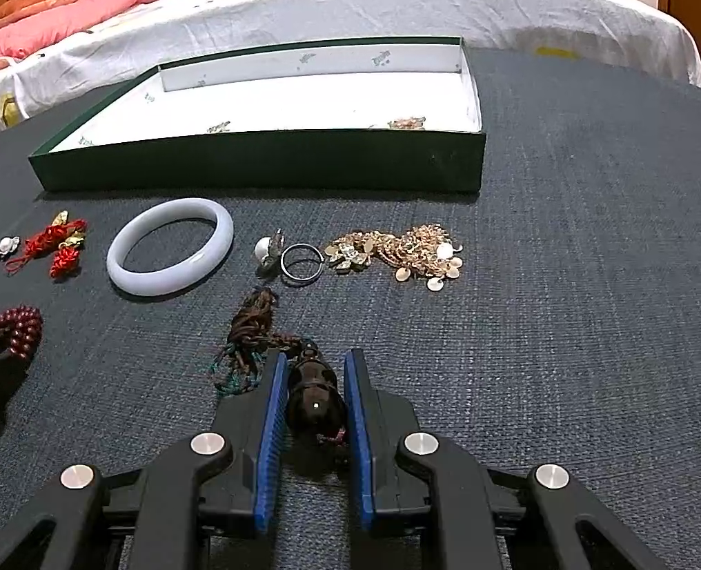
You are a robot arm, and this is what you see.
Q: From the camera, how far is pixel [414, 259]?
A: 17.9 cm
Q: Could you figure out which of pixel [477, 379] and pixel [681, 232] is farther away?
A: pixel [681, 232]
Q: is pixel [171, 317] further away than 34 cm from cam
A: nope
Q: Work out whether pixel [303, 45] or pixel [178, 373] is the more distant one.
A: pixel [303, 45]
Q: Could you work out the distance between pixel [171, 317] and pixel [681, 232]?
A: 26.2 cm
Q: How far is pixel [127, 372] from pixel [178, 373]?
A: 2.4 cm
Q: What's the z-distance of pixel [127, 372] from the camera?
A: 15.1 cm
